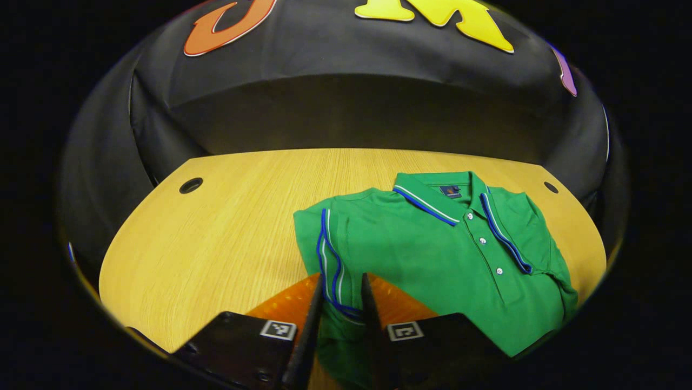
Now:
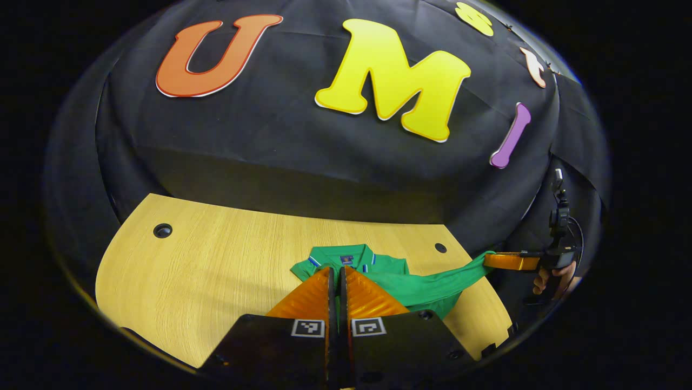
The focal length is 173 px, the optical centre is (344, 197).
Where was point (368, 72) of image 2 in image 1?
out of view
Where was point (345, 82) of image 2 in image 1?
out of view
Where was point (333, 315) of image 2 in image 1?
on the gripper
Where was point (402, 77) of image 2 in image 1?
out of view
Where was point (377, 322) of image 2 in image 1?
on the gripper
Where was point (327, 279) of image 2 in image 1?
on the gripper
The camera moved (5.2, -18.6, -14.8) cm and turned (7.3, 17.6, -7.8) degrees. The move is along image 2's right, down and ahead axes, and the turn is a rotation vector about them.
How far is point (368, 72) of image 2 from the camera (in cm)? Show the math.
Match in image 1: out of view, so can't triangulate
Depth ≈ 24.7 cm
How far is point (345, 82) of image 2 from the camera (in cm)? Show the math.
Match in image 1: out of view, so can't triangulate
Depth ≈ 25.4 cm
